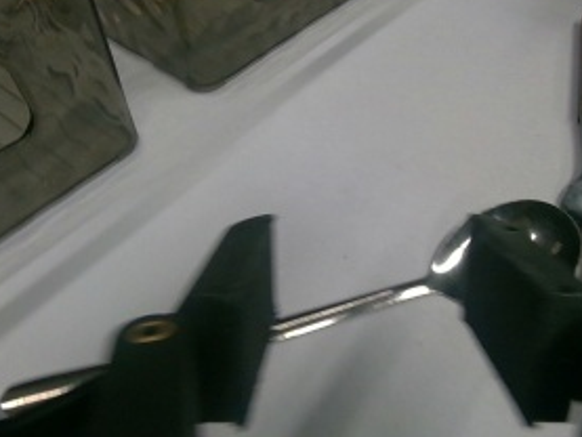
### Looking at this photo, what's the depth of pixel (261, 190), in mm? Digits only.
184

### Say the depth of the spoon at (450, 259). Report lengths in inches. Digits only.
6.4

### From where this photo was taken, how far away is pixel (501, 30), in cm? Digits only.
25.8

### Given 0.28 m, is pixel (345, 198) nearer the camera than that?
yes

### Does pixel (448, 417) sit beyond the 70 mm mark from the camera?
yes

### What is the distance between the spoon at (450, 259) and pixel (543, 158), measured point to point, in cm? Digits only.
7.7

